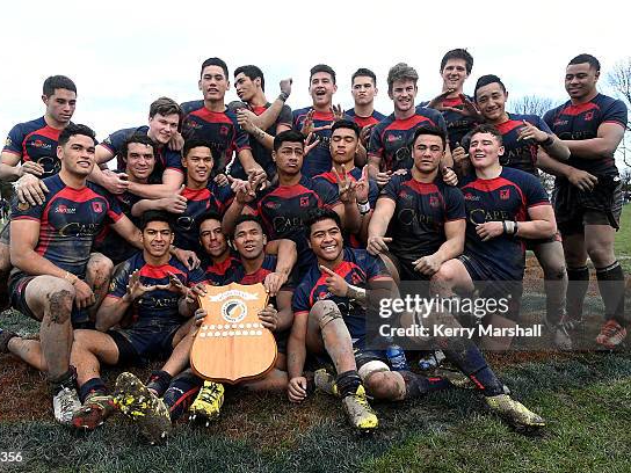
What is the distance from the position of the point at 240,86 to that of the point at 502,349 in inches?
177

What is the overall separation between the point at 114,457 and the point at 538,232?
4.19m

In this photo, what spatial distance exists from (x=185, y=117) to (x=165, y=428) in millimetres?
3793

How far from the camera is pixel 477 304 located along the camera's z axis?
501 centimetres

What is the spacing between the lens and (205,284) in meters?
4.54

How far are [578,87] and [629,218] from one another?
87.5 ft

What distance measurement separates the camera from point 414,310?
457cm

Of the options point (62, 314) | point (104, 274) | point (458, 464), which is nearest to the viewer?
point (458, 464)

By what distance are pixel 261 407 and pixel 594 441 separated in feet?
7.57

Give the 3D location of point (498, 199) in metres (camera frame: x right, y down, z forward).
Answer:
(1.84, -0.37, 5.05)

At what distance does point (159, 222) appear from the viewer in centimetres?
453

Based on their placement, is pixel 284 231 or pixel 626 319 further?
pixel 626 319

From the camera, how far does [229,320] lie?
417cm

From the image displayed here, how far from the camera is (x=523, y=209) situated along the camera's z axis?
16.8ft

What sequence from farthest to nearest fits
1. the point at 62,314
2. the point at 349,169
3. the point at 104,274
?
the point at 349,169 → the point at 104,274 → the point at 62,314

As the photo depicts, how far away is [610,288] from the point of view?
5730 mm

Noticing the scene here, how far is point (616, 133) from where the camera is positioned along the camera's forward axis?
5545 mm

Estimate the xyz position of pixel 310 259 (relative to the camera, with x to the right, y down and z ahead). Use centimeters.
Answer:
(-5, 23, 503)

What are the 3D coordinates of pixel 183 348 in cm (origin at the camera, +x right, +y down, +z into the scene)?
(-110, 94, 411)

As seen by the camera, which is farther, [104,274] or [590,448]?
[104,274]

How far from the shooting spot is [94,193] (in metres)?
4.58

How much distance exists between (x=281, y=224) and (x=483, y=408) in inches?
99.3

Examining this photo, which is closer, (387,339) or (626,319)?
(387,339)
